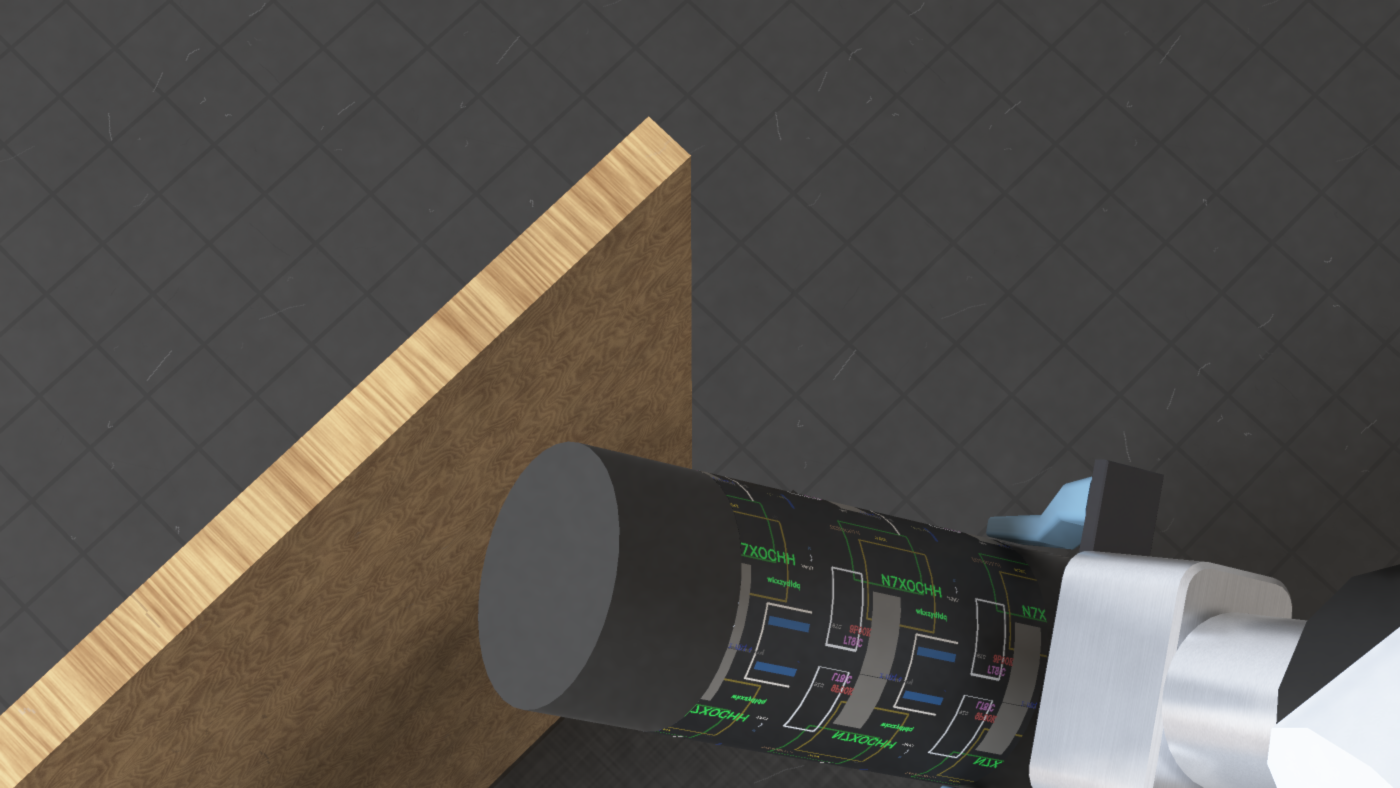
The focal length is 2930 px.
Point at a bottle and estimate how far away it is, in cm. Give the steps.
Position in the image: (765, 620)
Edge pixels: (484, 564), (1046, 665)
Apparent size = √((1046 − 484)² + (665 − 564)²) = 571 px
Actual size ≈ 16.8 cm
Distance = focal length × actual size ÷ apparent size = 2930 × 16.8 ÷ 571 = 86.2 cm
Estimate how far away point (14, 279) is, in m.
2.196
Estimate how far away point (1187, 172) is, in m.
2.223
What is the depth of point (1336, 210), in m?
2.214
